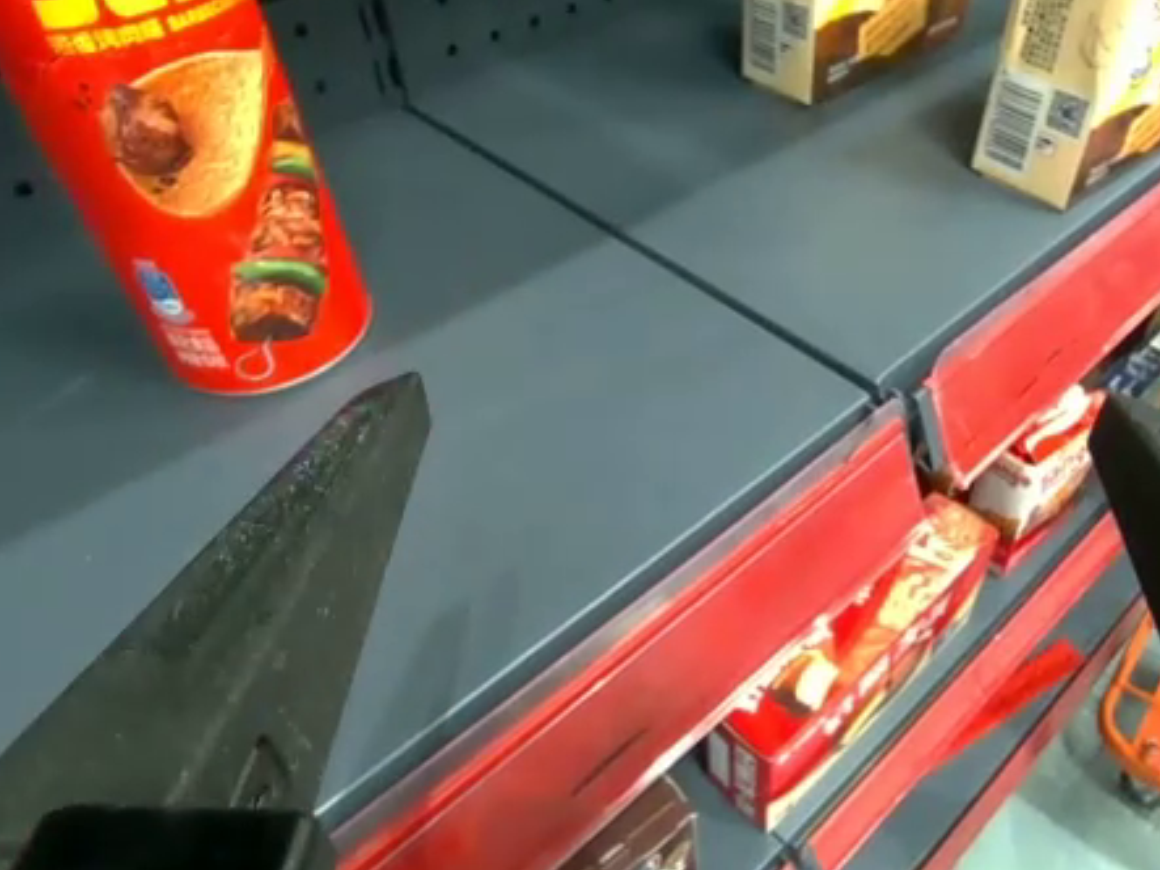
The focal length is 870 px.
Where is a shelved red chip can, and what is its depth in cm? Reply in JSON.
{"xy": [134, 58], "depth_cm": 20.5}
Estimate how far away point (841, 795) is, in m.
0.592
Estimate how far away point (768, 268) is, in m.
0.303
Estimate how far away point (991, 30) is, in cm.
43.1
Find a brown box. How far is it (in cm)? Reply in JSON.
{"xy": [833, 30], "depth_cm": 36.9}
